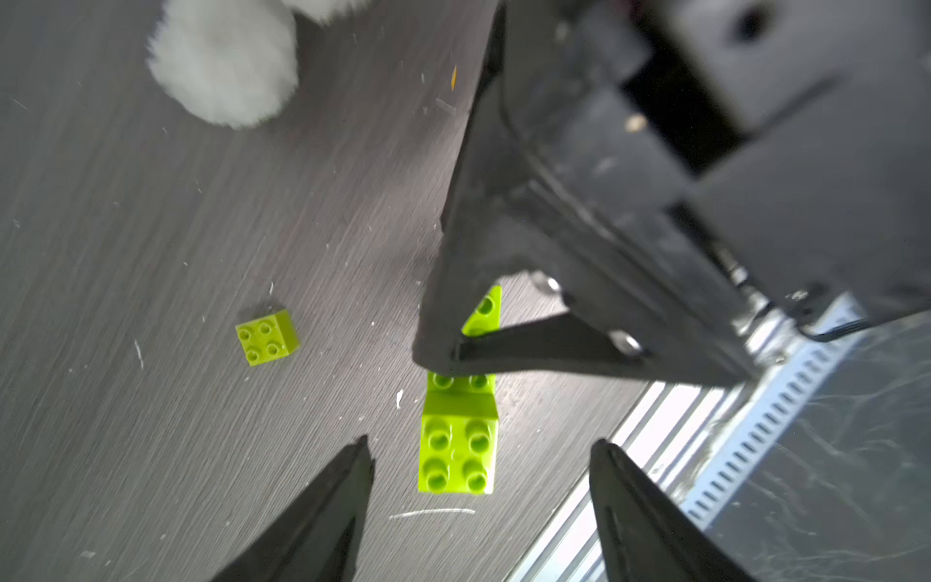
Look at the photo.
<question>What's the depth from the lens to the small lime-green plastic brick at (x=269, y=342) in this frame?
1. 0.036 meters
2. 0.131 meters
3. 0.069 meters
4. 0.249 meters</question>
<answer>4. 0.249 meters</answer>
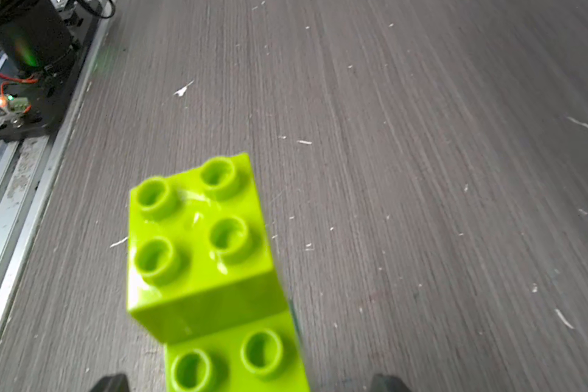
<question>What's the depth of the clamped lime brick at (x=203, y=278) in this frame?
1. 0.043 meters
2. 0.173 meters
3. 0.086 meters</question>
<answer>3. 0.086 meters</answer>
